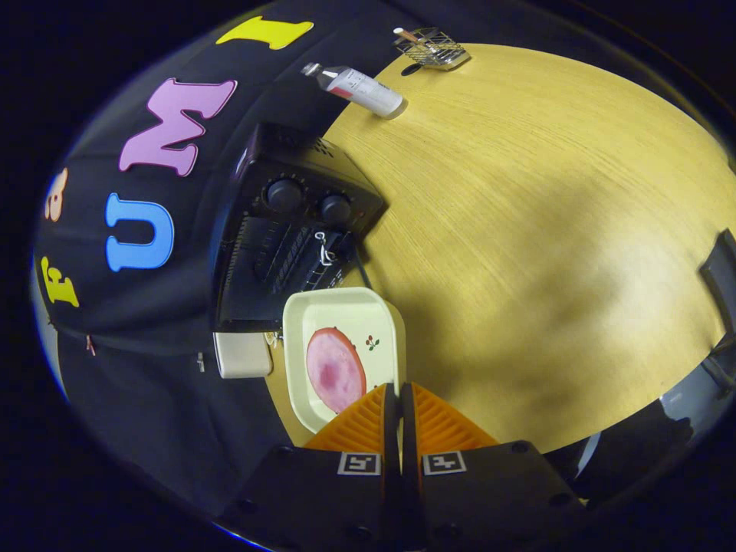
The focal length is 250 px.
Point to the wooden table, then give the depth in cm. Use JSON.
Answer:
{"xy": [550, 230], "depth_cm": 17.0}

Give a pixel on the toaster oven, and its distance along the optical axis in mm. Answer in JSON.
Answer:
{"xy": [290, 230], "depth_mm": 289}

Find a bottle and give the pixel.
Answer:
(359, 88)

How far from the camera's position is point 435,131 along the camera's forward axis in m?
0.279

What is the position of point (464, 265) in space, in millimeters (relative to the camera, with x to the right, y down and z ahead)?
(96, -13, 239)

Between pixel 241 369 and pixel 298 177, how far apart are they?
57.0cm

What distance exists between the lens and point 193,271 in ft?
2.470

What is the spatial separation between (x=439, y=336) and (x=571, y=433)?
0.189 m

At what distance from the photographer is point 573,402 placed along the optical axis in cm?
13.0

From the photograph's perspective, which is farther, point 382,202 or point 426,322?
point 382,202

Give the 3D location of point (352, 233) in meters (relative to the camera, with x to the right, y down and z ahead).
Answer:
(-0.022, -0.066, 0.335)

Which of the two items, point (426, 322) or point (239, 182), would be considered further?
point (426, 322)

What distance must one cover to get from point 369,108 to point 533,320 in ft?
1.399

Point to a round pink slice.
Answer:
(334, 369)

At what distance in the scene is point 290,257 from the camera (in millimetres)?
327

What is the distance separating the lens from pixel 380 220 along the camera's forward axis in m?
0.346

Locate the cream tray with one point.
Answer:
[382,307]

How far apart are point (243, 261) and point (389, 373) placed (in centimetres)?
24.4

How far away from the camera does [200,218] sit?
0.644 meters

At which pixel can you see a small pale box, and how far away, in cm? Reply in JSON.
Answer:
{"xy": [242, 354], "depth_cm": 57.3}

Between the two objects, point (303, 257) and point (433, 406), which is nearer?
point (433, 406)

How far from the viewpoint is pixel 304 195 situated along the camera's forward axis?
0.832 feet

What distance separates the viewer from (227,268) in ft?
0.953
